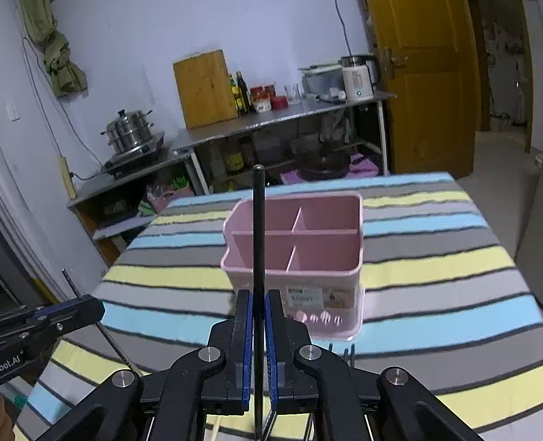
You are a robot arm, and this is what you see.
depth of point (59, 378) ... 30 centimeters
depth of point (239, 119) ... 146 centimeters
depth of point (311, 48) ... 149 centimeters
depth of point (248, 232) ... 31 centimeters
